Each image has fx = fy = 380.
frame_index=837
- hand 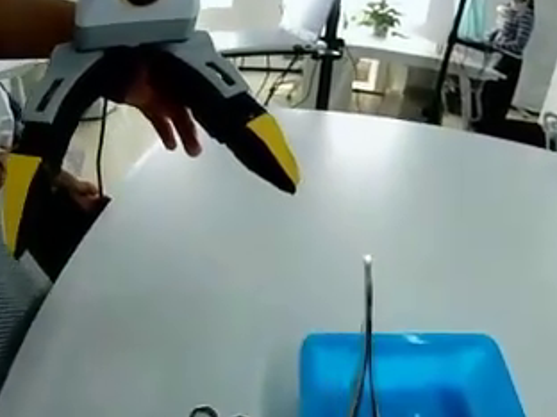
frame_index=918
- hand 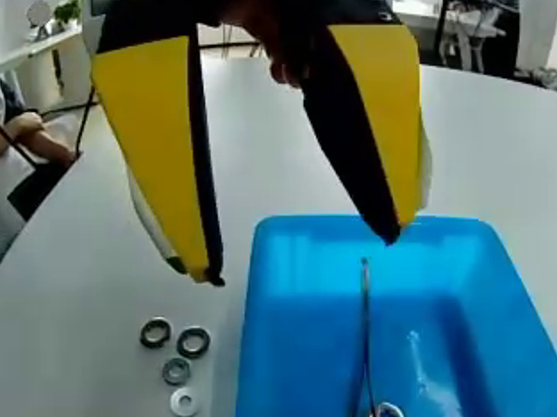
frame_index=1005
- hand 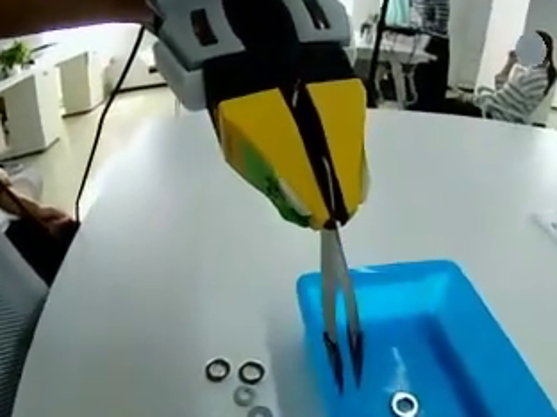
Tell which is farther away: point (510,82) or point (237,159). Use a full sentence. When point (510,82) and point (237,159) are compared by camera distance, the farther is point (510,82).
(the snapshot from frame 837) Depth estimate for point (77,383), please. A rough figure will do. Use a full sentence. The distance from the camera to point (77,383) is 223 millimetres.
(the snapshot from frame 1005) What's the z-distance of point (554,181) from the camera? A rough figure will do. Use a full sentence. Point (554,181) sits 534 millimetres from the camera.
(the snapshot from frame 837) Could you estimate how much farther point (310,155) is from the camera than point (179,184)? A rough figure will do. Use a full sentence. The offset in depth of point (310,155) relative to point (179,184) is 79 millimetres.
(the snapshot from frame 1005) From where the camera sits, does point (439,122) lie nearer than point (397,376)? no
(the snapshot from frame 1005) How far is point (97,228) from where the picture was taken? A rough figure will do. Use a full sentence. Seen from the camera, point (97,228) lies at a depth of 406 millimetres.
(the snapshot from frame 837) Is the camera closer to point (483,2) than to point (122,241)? no
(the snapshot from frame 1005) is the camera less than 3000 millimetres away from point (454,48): no
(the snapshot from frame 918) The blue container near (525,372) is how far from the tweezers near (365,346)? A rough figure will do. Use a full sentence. The direct distance between the tweezers near (365,346) and the blue container near (525,372) works out to 79 millimetres.
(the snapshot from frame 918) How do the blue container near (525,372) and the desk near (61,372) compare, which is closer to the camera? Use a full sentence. Between the blue container near (525,372) and the desk near (61,372), the one closer to the camera is the blue container.
